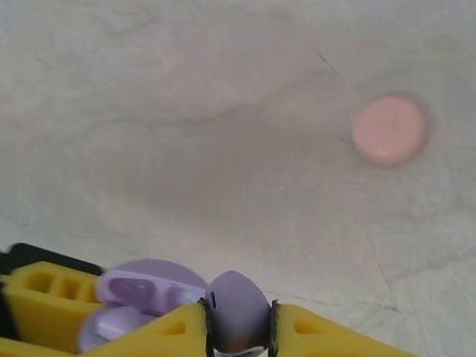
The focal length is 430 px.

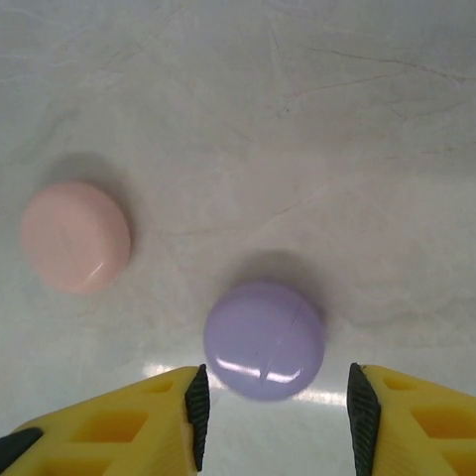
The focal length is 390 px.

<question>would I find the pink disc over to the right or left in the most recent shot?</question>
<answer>left</answer>
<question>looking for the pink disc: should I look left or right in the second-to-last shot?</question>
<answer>right</answer>
